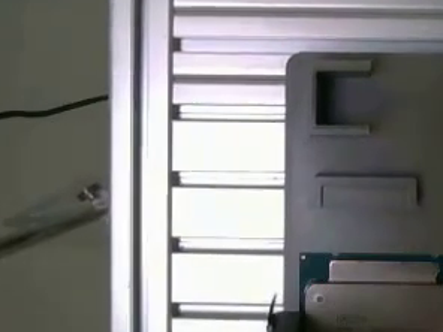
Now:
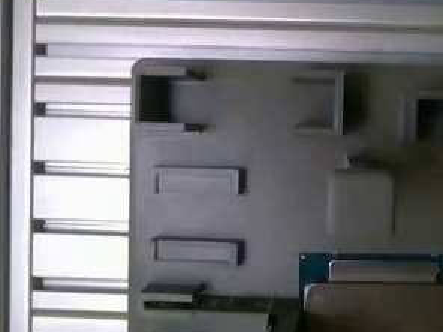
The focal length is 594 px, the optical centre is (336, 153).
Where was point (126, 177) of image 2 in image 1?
[280, 187]
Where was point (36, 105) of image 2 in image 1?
[172, 108]
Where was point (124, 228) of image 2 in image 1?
[278, 245]
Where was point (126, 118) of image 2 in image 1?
[278, 121]
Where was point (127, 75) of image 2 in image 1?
[280, 72]
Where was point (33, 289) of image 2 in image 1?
[172, 316]
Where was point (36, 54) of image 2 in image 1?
[173, 50]
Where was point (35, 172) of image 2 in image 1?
[172, 184]
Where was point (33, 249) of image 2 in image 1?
[172, 271]
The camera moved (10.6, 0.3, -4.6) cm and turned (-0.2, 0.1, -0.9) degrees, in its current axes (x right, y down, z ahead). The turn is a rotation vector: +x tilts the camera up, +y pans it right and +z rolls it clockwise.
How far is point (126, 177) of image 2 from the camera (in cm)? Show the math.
In image 1: (280, 187)
Lens distortion: small
With the camera's turn undone = (280, 187) rotated by (0.2, -0.1, 0.9) degrees = (278, 184)
Parallax in x = 278 − 126 = 152 px
Pixels from centre = 278 − 336 = -58 px
Depth = (focal length × move right − pixels from centre × move ahead) ÷ parallax = (594 × 10.6 − (-58) × (-4.6)) ÷ 152 = (6296.4 − 266.8) ÷ 152 = 6029.6 ÷ 152 = 39.7 cm
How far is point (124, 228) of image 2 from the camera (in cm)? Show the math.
In image 1: (278, 245)
Lens distortion: small
With the camera's turn undone = (278, 245) rotated by (0.2, -0.1, 0.9) degrees = (276, 242)
Parallax in x = 276 − 124 = 152 px
Pixels from centre = 276 − 336 = -60 px
Depth = (focal length × move right − pixels from centre × move ahead) ÷ parallax = (594 × 10.6 − (-60) × (-4.6)) ÷ 152 = (6296.4 − 276) ÷ 152 = 6020.4 ÷ 152 = 39.6 cm
